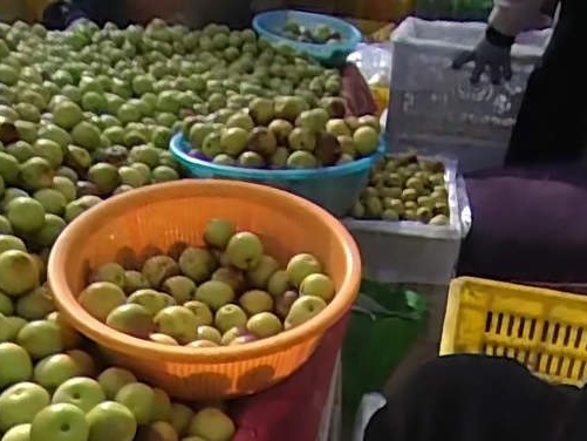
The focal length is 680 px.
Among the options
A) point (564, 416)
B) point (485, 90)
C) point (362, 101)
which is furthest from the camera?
point (362, 101)

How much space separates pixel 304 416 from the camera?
62.0cm

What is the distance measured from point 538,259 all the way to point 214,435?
39.78 inches

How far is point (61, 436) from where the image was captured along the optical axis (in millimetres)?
439

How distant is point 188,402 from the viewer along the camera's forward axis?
1.885ft

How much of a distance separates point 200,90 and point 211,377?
918 mm

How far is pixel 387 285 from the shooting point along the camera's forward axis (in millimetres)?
1266

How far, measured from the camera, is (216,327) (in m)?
0.645

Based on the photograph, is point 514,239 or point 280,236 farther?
point 514,239

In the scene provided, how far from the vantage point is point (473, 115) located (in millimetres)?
1595

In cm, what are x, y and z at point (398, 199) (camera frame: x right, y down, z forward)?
(20.4, -4.0, 130.2)

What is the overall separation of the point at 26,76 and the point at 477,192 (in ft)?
2.801

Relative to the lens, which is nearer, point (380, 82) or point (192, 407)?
point (192, 407)

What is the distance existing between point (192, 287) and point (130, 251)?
3.58 inches

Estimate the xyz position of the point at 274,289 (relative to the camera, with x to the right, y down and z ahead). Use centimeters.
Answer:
(-1.9, 6.9, 68.6)

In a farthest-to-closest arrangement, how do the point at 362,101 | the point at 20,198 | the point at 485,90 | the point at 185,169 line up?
the point at 362,101 → the point at 485,90 → the point at 185,169 → the point at 20,198

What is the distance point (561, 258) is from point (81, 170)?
1006 millimetres

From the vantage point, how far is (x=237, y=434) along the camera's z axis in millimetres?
524

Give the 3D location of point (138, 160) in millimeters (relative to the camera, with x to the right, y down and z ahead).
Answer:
(-209, -82, 925)

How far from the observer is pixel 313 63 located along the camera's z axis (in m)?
1.886

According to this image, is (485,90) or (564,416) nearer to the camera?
(564,416)

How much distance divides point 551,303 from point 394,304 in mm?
296

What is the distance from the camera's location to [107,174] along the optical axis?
847 millimetres
